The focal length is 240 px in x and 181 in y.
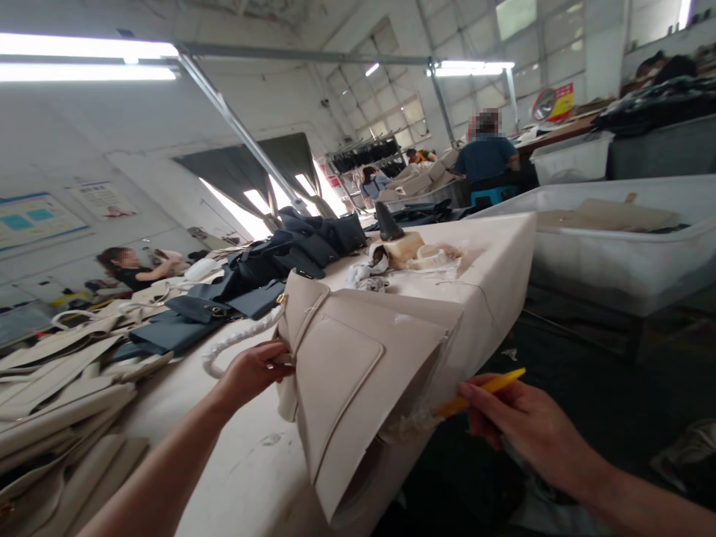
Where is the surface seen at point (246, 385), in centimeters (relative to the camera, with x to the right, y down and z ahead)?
(-13.3, 18.6, 28.7)

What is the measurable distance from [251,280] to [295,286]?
0.746m

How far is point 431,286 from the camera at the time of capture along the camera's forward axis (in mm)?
543

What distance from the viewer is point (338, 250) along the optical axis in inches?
43.17

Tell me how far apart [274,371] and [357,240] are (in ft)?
2.600

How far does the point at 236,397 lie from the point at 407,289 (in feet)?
1.343

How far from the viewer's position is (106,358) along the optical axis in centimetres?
86.3

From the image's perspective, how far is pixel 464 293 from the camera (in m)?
0.468

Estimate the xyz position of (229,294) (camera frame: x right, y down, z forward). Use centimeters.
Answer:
(-51.7, 14.2, 97.9)

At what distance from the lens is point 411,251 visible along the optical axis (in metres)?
0.640

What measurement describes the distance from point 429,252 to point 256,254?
2.245ft

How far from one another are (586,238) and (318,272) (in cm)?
86.2

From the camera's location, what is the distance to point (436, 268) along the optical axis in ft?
1.977

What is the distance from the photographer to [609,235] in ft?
1.987

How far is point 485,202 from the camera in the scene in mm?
2638

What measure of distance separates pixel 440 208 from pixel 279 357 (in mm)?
1338

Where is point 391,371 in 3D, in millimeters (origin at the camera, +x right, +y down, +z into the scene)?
(31, 126, 216)

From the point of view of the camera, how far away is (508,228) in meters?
0.669
